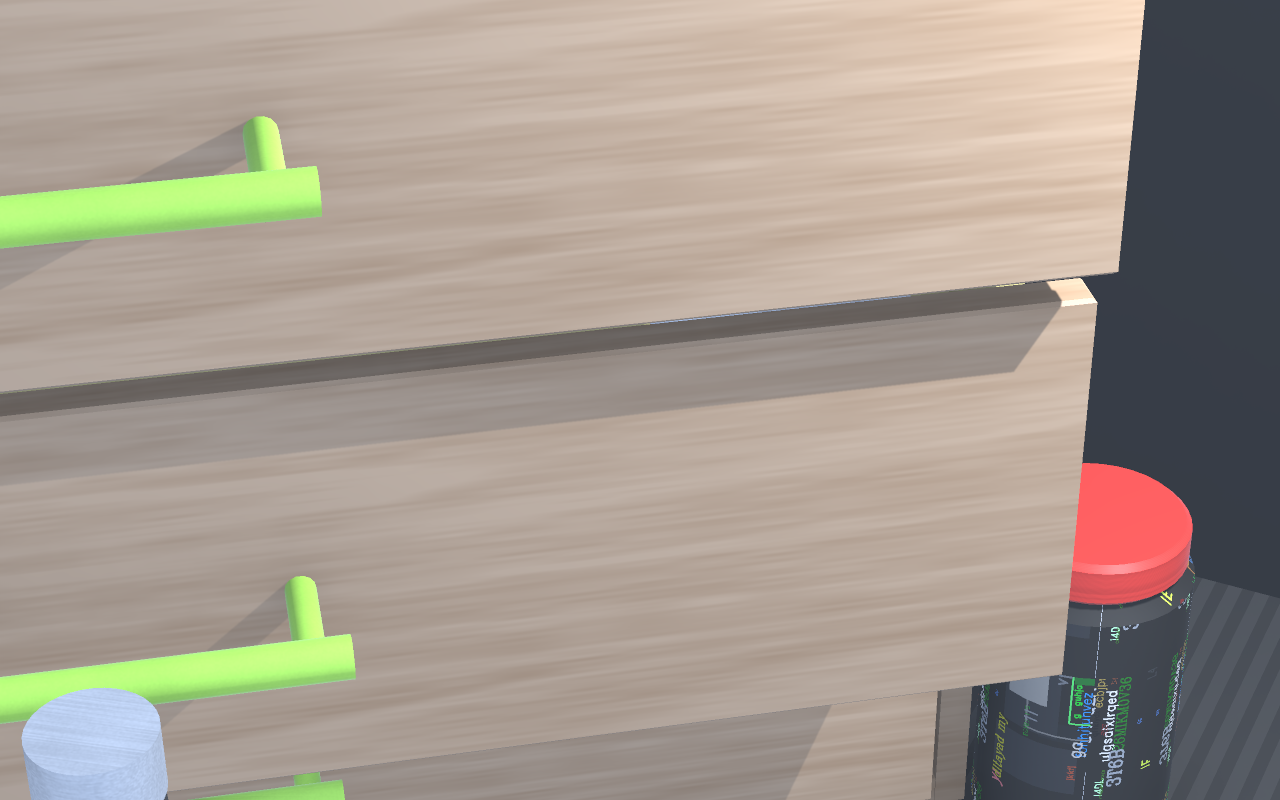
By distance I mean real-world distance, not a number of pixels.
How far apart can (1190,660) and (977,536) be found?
298 mm

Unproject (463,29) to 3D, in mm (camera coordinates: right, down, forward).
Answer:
(-39, -81, 605)

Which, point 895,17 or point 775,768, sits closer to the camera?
point 895,17

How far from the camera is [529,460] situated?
26.87 inches

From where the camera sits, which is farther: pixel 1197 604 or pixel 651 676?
pixel 1197 604

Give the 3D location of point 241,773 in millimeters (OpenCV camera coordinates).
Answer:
(-104, 97, 717)

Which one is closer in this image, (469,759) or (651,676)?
(651,676)

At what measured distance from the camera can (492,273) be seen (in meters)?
0.639

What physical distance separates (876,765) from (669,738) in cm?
7.3

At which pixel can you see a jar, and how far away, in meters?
(1106,661), 0.846 meters

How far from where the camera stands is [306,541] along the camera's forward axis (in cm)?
68.2

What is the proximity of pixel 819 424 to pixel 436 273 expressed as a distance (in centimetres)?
11.4

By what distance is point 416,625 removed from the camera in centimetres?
70.3

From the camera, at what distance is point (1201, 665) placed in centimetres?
99.1

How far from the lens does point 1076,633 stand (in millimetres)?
842

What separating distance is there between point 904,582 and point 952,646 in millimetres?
28

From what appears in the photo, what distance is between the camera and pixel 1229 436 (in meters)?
2.280

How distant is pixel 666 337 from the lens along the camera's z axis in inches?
26.61
